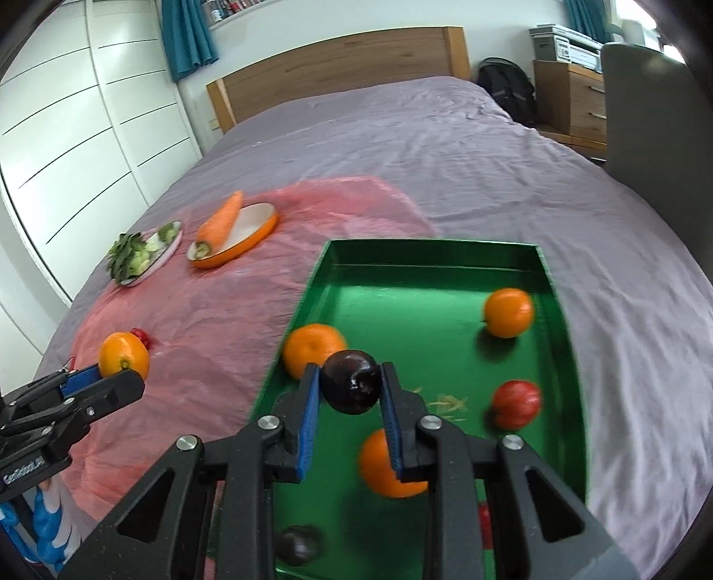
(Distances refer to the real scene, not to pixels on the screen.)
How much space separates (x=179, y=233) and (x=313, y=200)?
0.301 m

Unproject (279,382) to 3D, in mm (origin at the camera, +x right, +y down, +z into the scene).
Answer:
(-51, 61, 192)

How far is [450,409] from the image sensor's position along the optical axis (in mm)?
170

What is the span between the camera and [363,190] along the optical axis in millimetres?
359

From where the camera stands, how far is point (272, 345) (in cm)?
23.7

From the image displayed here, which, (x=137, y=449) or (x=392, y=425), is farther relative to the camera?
(x=137, y=449)

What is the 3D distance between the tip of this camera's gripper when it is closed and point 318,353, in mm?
60

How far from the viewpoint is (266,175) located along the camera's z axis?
615mm

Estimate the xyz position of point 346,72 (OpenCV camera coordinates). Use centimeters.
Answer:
(-1.2, -123.5, 111.9)

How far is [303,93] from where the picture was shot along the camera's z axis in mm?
1227

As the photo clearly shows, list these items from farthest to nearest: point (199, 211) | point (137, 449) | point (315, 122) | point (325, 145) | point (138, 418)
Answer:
point (315, 122), point (325, 145), point (199, 211), point (138, 418), point (137, 449)

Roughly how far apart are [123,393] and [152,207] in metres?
1.027

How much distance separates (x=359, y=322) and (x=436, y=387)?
0.290ft

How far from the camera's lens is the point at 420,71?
3.470 feet

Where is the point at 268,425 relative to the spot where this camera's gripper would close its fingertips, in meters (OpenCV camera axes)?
(-0.026, 0.002, -0.053)

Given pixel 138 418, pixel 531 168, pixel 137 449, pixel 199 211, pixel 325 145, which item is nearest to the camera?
pixel 137 449

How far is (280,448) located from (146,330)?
0.349 m

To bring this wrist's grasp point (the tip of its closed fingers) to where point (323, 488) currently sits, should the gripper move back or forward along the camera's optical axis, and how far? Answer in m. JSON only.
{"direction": "forward", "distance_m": 0.019}

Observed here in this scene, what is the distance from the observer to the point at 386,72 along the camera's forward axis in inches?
43.00

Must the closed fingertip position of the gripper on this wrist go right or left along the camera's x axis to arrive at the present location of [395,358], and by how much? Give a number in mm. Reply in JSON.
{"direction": "right", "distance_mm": 36}

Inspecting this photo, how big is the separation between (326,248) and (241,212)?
0.954 ft

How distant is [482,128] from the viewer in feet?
2.085

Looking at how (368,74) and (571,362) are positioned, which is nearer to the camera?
(571,362)

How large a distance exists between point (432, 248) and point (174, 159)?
1789 millimetres

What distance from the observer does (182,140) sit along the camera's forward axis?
136.1 centimetres

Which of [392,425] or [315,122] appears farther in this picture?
[315,122]

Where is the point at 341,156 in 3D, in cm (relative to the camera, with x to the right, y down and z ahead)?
(-1.7, -34.0, 59.3)
